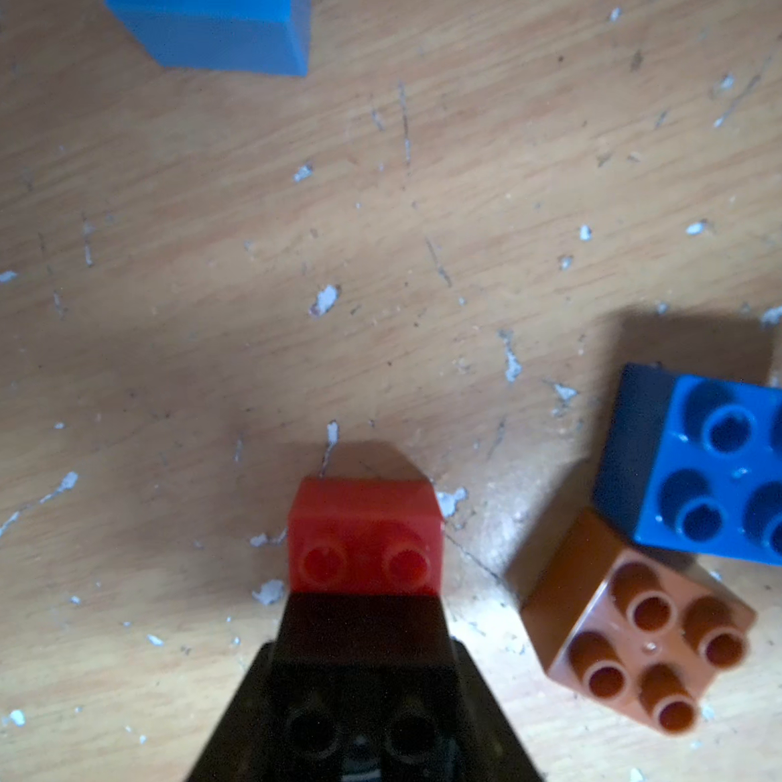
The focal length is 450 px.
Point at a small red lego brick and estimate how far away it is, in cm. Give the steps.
Position in the image: (366, 543)
Opposite edges: (288, 535), (442, 538)
Size in pixels = sqrt((442 - 288)**2 + (538 - 535)**2) = 154 px
True size ~ 3.1 cm
Depth = focal length * true size / size in pixels = 450 * 3.1 / 154 = 9.1 cm
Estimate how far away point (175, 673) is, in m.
0.120
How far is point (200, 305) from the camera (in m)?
0.100
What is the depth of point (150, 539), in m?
0.112
